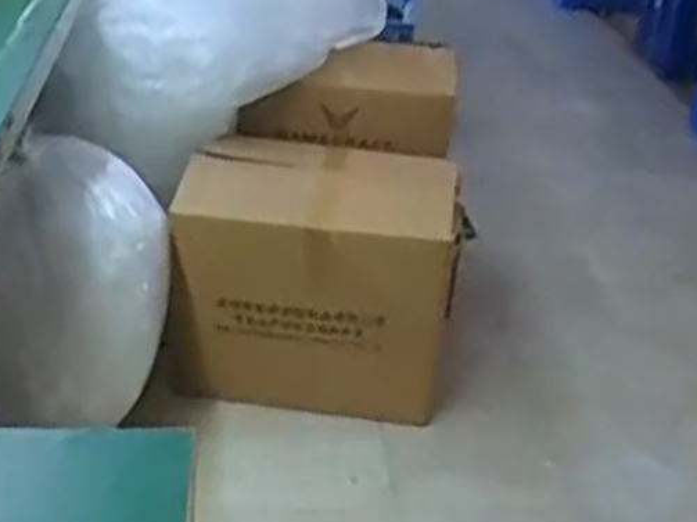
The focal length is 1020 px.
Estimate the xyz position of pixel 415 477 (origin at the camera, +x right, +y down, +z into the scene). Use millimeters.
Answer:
(120, 392, 1857)

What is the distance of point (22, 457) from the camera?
2.241 ft

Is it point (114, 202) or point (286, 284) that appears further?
point (286, 284)

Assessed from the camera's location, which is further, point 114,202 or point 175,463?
point 114,202

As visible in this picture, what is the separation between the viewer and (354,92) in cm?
235.5

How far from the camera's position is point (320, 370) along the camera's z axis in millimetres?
1945

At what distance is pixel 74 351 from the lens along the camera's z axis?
152.8 cm

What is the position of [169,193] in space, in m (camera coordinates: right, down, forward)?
(-0.351, -0.133, 2.004)

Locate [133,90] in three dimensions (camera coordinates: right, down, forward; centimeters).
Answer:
(-39.1, -31.0, 185.8)

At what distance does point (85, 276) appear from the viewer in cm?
150.8

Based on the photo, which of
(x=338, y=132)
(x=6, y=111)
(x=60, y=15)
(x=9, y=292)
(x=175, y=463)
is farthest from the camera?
(x=338, y=132)

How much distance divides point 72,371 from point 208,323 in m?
0.39

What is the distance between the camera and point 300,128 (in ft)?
7.01

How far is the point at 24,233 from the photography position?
1.46 m

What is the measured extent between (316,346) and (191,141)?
0.45 m

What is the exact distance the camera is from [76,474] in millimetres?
671

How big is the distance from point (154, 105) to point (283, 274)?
1.293ft

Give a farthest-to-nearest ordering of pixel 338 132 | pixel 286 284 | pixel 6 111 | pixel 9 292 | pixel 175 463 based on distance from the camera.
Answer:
1. pixel 338 132
2. pixel 286 284
3. pixel 9 292
4. pixel 6 111
5. pixel 175 463

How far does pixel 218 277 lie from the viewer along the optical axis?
1835 millimetres

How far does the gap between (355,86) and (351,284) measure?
0.66m

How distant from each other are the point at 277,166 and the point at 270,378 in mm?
406

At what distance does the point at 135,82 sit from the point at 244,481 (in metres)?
0.74

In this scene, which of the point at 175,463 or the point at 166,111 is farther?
the point at 166,111
